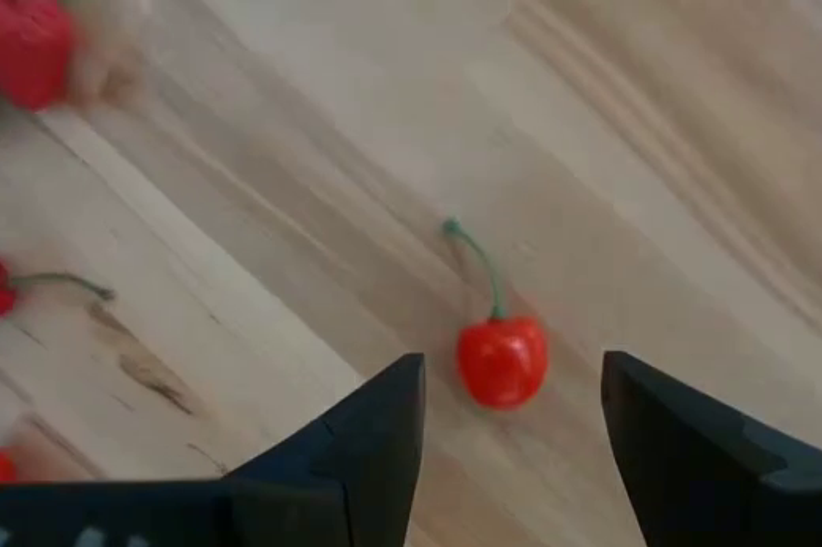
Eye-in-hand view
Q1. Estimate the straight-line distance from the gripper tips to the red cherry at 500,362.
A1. ~1.0 in

